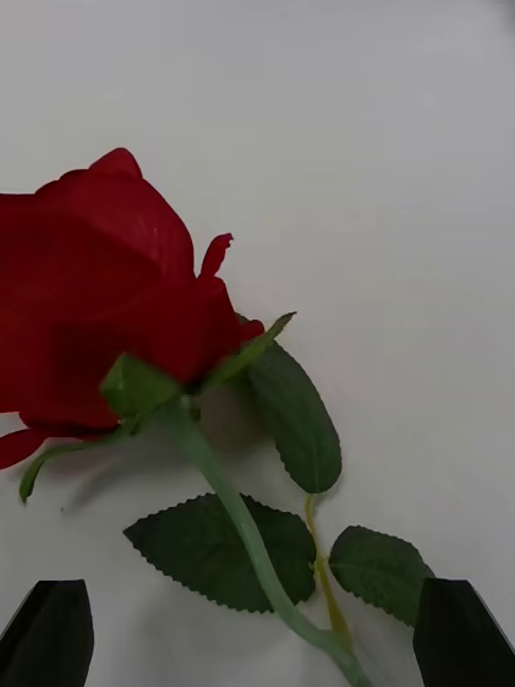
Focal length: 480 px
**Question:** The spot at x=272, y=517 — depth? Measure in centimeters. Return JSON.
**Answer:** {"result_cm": 14.7}

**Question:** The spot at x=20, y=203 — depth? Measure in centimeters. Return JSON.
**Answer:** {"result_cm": 10.5}

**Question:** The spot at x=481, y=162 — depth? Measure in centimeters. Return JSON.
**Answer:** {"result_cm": 29.7}

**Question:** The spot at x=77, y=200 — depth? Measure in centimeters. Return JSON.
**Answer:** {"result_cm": 11.0}

